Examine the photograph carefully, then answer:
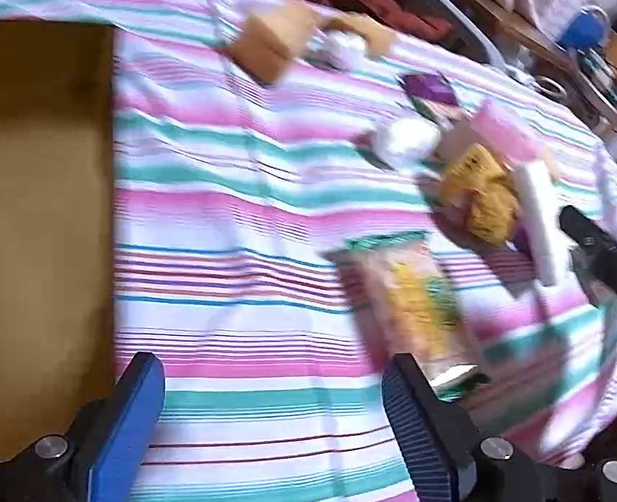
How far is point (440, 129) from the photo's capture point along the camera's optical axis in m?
0.415

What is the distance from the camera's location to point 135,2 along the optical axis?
13.62 inches

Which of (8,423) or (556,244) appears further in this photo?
(556,244)

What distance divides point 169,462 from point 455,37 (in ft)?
3.442

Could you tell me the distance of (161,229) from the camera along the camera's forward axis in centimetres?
22.4

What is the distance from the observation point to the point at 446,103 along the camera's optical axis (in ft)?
1.469

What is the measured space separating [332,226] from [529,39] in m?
1.187

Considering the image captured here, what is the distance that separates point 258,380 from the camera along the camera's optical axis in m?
0.199

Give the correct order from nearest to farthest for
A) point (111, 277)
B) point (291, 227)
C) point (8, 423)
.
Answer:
1. point (8, 423)
2. point (111, 277)
3. point (291, 227)

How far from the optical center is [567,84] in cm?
166.7

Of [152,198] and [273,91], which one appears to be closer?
[152,198]

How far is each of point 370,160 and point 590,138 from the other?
73.3cm

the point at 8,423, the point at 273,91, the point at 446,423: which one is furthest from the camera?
the point at 273,91

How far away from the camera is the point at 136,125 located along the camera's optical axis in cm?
25.8

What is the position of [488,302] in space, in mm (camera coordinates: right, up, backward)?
(134, -38, -306)

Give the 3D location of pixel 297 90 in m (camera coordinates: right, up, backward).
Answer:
(-0.008, 0.137, -0.362)

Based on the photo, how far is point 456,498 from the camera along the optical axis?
0.070 metres

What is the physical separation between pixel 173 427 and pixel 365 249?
0.495ft

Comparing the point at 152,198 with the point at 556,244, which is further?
the point at 556,244

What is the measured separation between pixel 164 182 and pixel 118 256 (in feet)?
0.186

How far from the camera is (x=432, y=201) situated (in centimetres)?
34.6

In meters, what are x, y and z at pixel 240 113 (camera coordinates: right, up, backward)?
(-0.049, 0.100, -0.307)

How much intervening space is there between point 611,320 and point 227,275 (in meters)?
0.408
